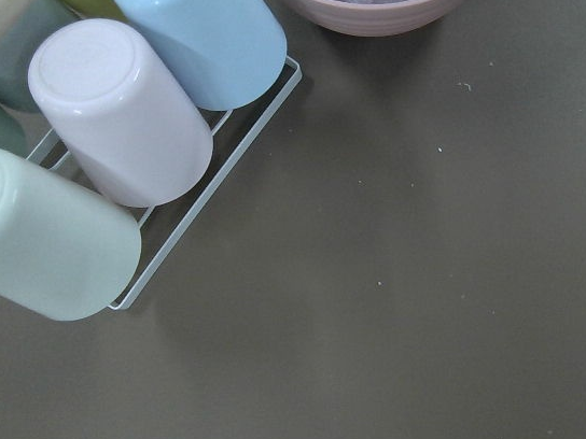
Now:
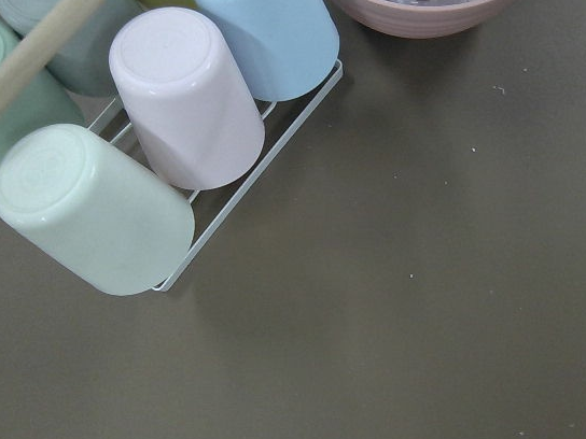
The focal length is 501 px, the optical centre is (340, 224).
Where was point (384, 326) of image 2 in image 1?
[352, 337]
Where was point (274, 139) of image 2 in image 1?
[231, 147]
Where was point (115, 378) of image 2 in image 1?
[78, 401]
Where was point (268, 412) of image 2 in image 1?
[235, 431]
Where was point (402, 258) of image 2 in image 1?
[369, 266]
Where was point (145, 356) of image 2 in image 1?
[108, 378]
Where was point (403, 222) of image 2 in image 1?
[369, 228]
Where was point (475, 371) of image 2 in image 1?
[448, 381]
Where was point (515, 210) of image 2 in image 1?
[484, 211]
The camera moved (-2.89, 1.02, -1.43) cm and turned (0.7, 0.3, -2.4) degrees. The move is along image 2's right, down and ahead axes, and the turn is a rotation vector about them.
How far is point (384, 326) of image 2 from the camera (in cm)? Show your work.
Match in image 1: (352, 337)
Lens distortion: small
Corrected for the turn = (352, 337) rotated by (-0.7, -0.3, 2.4) degrees = (345, 344)
Shift in x = 345 - 384 = -39 px
Pixels from centre = 345 - 340 = 5 px
Depth = (focal length * move right - pixels from centre * move ahead) / shift = (501 * (-2.89) - 5 * (-1.43)) / (-39) = (-1447.89 - (-7.15)) / (-39) = -1440.74 / (-39) = 36.9 cm
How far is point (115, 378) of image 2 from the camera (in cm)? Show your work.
Match in image 1: (78, 401)
Lens distortion: small
Corrected for the turn = (78, 401) rotated by (-0.7, -0.3, 2.4) degrees = (66, 397)
Shift in x = 66 - 115 = -49 px
Pixels from centre = 66 - 340 = -274 px
Depth = (focal length * move right - pixels from centre * move ahead) / shift = (501 * (-2.89) - (-274) * (-1.43)) / (-49) = (-1447.89 - 391.82) / (-49) = -1839.71 / (-49) = 37.5 cm
